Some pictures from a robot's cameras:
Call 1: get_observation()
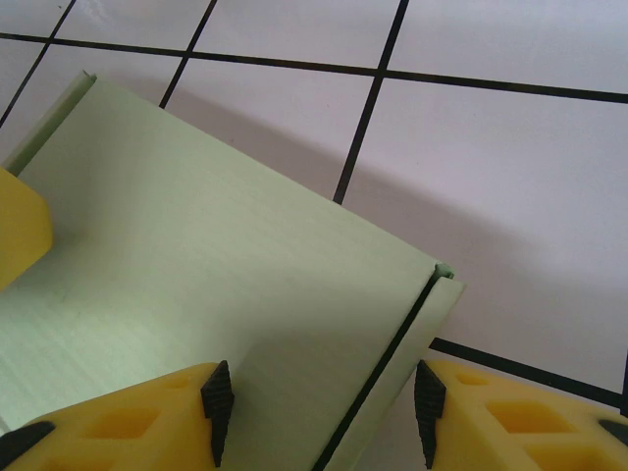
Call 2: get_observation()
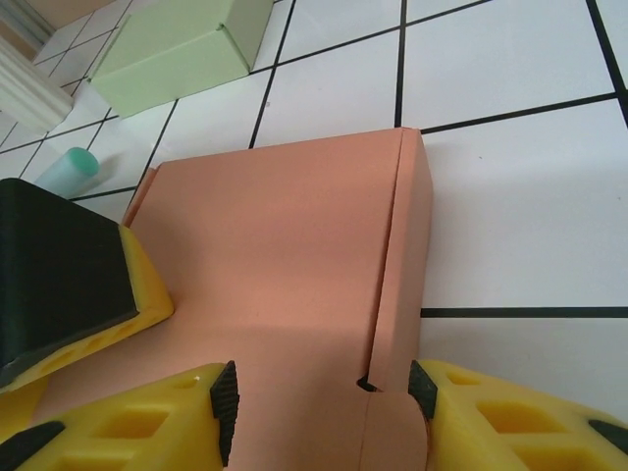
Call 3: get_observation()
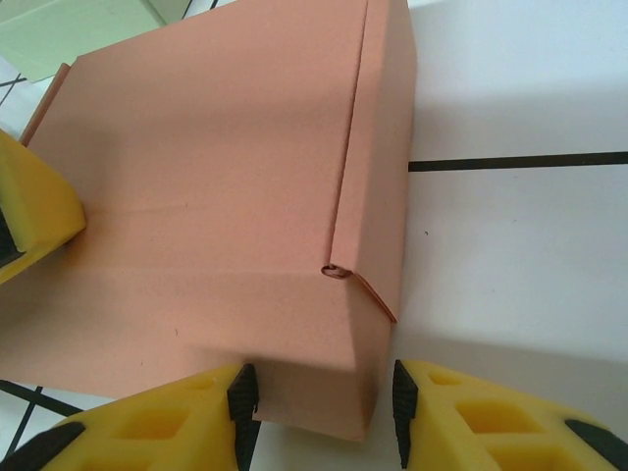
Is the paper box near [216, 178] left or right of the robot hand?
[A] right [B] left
B

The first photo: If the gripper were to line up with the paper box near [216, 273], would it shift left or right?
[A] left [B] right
A

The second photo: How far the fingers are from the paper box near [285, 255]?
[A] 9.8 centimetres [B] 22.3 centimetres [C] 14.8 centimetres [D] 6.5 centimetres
D

